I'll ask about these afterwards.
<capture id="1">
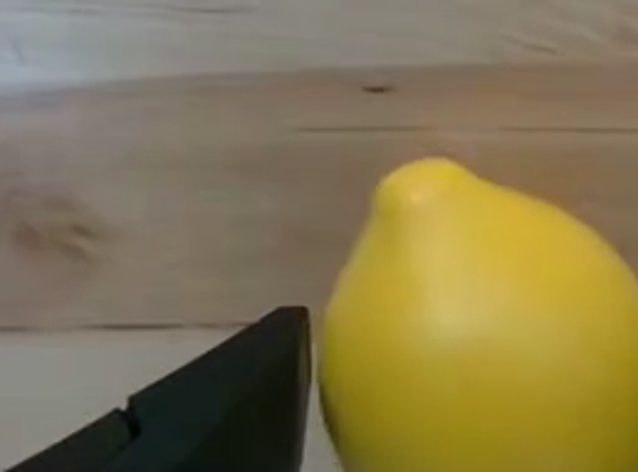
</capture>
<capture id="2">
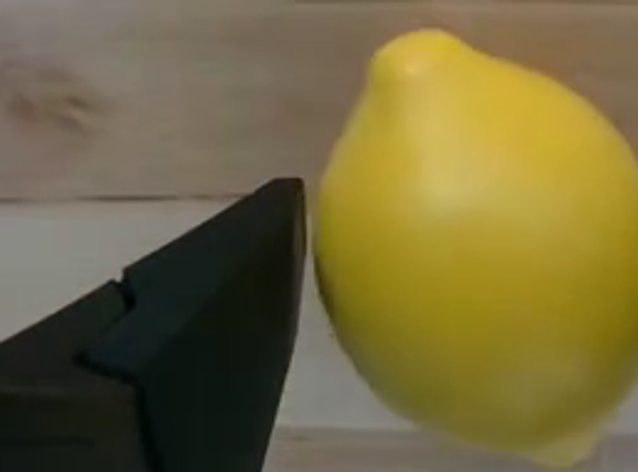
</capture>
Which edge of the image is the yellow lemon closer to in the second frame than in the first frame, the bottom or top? Top.
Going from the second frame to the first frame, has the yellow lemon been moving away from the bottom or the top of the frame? The top.
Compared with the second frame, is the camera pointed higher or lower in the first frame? Higher.
